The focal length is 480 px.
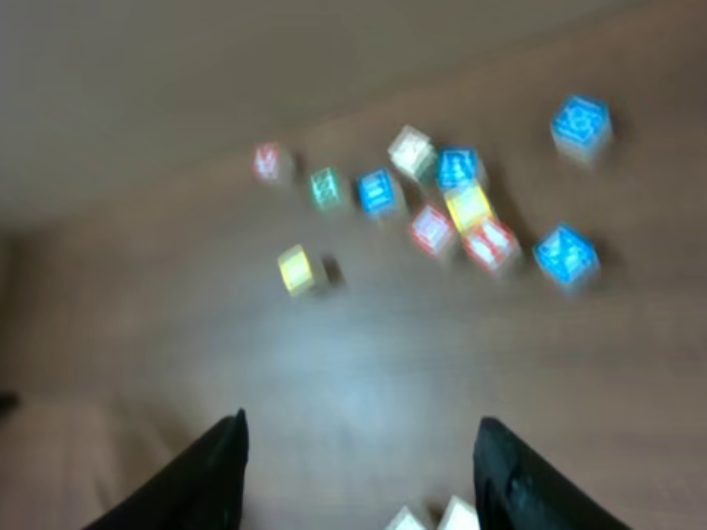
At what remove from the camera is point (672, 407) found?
0.30 meters

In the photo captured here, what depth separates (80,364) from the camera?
2.049 feet

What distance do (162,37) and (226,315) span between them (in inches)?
10.78

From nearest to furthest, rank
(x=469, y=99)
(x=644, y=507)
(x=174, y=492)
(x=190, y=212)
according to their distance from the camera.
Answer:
1. (x=174, y=492)
2. (x=644, y=507)
3. (x=469, y=99)
4. (x=190, y=212)

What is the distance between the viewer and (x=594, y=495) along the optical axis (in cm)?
31.0

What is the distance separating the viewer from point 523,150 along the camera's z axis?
391 millimetres

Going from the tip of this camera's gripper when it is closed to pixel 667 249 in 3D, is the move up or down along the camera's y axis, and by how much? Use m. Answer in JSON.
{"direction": "up", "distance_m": 0.045}

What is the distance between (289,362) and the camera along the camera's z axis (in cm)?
45.7

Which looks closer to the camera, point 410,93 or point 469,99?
point 469,99

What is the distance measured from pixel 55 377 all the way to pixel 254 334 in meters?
0.35

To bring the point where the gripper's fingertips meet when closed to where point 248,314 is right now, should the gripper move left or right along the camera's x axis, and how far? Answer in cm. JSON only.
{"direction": "left", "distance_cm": 11.0}

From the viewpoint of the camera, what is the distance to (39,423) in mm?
640

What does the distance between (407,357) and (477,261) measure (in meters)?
0.10

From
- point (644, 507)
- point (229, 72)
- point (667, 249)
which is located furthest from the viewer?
point (229, 72)

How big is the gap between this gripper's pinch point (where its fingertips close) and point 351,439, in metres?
0.33

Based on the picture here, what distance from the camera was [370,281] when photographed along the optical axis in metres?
0.43

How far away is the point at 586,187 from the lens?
359 millimetres

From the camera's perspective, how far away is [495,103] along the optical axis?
414 millimetres

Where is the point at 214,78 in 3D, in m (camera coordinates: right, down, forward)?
(-0.137, -0.184, 0.471)

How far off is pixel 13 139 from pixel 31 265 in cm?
25.8

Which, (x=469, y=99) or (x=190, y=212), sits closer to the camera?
(x=469, y=99)

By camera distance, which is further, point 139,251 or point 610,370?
point 139,251

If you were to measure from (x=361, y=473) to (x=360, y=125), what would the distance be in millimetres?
326

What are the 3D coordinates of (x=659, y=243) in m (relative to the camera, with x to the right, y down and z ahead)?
(0.212, -0.015, 0.325)

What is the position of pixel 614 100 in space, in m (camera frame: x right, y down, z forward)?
(0.203, -0.127, 0.364)

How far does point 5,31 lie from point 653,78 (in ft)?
1.77

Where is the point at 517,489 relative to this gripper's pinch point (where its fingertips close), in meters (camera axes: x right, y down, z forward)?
(0.023, -0.002, -0.026)
